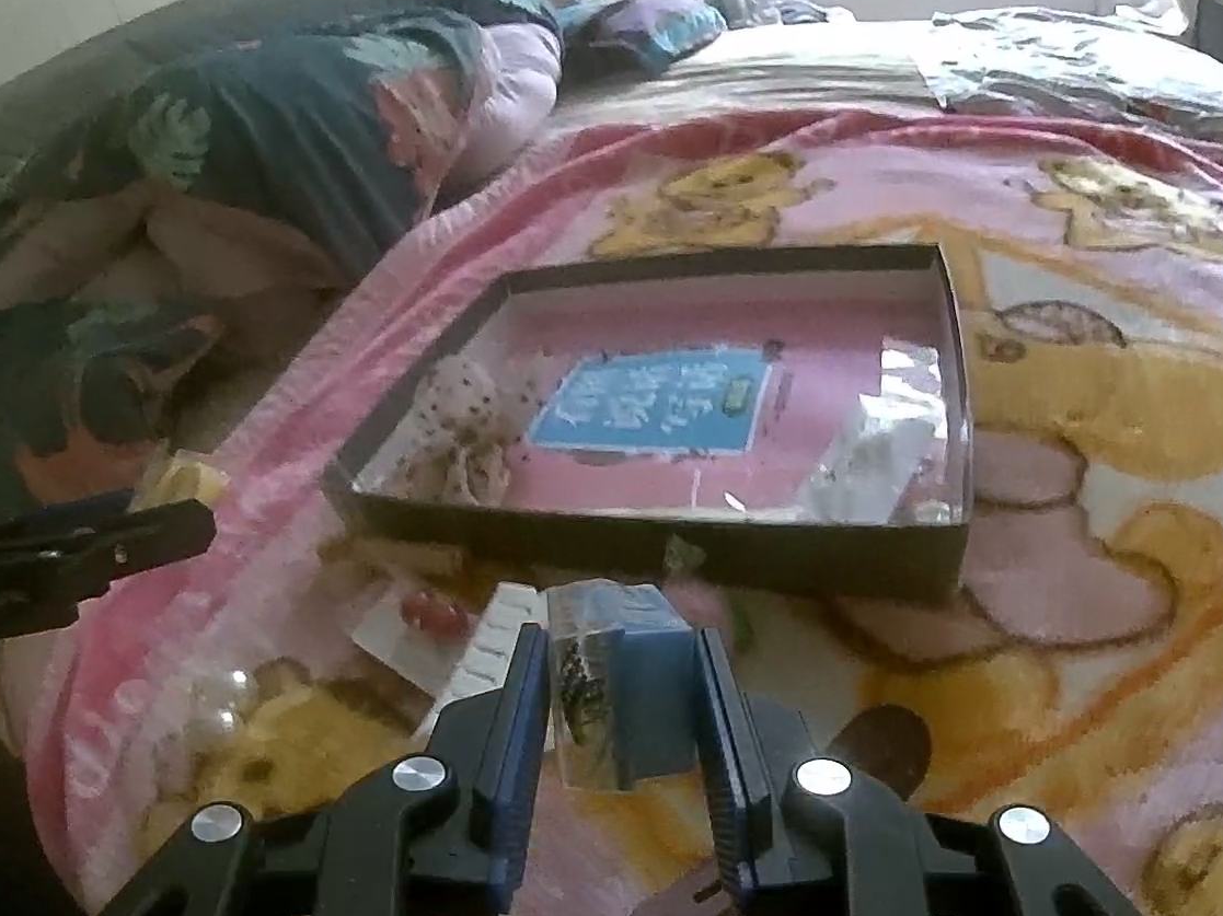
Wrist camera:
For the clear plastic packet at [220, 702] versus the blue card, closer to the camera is the clear plastic packet.
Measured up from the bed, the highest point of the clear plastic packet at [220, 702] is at 30mm.
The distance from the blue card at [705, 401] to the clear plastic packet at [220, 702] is 280mm.
